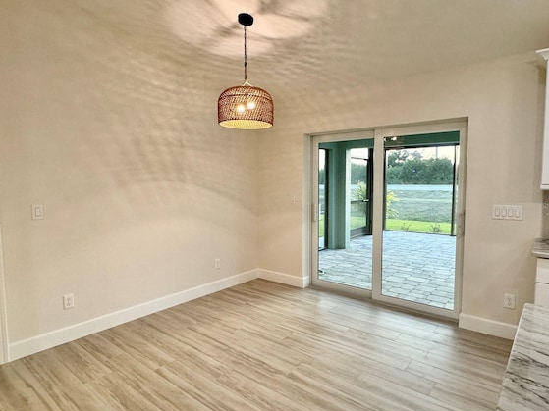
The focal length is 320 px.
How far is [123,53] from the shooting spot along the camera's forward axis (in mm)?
3104

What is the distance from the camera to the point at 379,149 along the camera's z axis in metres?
3.74

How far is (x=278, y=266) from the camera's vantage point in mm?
4659

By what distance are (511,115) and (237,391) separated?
3253 mm

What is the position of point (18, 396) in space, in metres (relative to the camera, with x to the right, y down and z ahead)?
(-1.76, 1.31, 2.14)

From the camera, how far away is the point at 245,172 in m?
4.55

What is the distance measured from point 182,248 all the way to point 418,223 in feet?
9.25

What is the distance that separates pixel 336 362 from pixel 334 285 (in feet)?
5.90

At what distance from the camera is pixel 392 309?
11.9 feet

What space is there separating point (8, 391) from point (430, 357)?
319 cm

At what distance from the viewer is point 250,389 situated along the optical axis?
2239 millimetres

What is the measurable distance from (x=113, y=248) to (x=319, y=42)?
281 cm

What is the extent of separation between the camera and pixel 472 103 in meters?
3.04

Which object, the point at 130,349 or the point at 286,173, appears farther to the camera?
the point at 286,173

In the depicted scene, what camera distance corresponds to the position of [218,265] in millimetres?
4268

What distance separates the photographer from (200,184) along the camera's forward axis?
3956 mm

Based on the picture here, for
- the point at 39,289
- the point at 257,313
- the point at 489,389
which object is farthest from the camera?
the point at 257,313

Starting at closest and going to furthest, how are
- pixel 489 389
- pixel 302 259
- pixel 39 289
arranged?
pixel 489 389, pixel 39 289, pixel 302 259

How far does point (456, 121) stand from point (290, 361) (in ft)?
9.21

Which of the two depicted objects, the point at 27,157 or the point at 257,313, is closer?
the point at 27,157

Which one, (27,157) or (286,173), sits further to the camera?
(286,173)

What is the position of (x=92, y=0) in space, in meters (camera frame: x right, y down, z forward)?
(-1.49, -1.68, 2.55)

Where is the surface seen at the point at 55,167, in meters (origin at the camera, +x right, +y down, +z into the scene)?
(-1.93, -0.34, 2.73)
